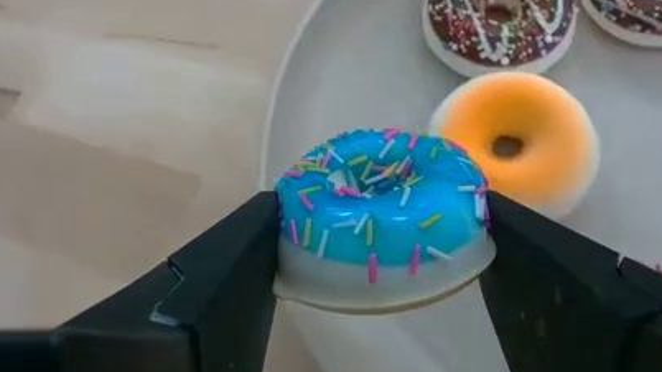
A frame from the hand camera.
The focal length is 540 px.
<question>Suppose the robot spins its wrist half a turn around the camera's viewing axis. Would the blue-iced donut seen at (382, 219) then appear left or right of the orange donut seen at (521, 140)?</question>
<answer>right</answer>
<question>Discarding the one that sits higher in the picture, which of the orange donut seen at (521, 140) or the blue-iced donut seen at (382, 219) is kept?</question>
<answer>the blue-iced donut</answer>
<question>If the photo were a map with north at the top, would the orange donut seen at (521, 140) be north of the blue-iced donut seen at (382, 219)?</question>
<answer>yes</answer>
